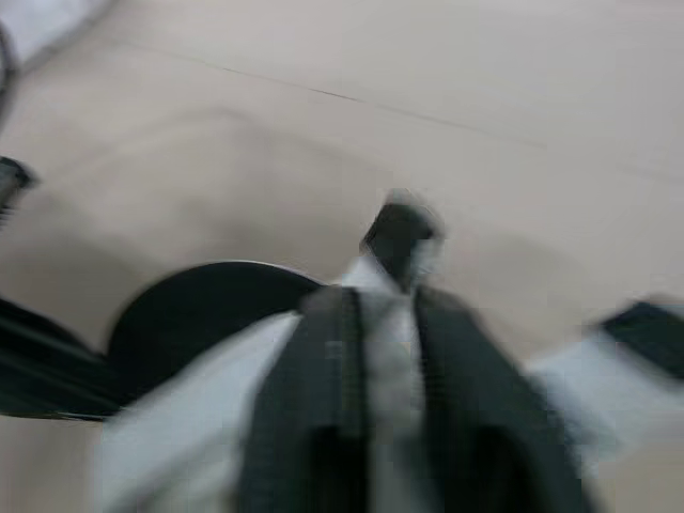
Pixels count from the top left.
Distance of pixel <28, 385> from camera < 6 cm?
Nope

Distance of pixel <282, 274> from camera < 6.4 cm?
Nope

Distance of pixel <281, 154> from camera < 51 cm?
Yep

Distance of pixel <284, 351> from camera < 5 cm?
Nope

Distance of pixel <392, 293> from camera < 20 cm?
Yep

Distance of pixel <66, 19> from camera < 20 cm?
Nope

